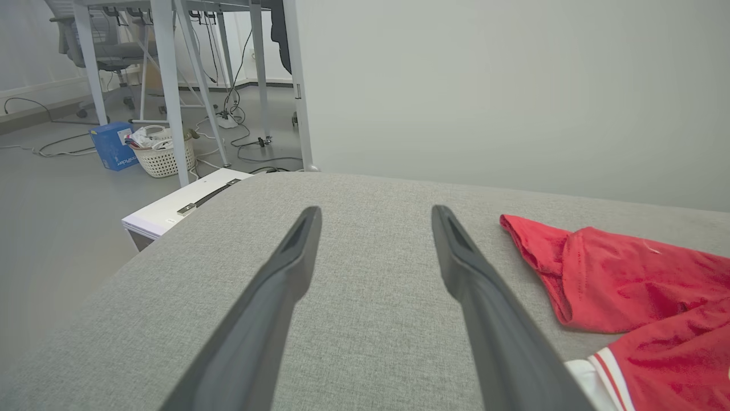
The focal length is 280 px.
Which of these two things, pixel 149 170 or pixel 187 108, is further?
pixel 187 108

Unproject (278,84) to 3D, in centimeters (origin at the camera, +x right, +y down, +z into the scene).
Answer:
(-89.8, -115.8, 285.5)

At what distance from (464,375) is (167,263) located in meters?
0.31

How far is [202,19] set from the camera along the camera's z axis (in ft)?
6.82

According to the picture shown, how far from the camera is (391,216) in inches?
13.77

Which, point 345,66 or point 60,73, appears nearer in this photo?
point 345,66

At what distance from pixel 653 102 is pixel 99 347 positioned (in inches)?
33.57

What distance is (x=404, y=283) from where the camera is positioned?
256 mm

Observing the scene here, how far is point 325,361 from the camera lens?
201 mm

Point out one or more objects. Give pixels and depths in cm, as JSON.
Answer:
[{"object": "blue box", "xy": [111, 145], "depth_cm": 125.1}, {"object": "basket", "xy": [156, 156], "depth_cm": 119.3}]

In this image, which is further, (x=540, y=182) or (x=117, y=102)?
(x=117, y=102)

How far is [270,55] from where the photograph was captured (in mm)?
2654

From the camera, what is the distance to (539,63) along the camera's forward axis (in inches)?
20.01

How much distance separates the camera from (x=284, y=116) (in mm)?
2084

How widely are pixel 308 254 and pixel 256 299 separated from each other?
0.071 ft

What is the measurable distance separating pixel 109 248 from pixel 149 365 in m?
0.93

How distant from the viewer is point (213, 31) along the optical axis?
90.30 inches

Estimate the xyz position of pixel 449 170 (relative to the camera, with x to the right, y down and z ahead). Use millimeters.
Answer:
(204, -62, 668)
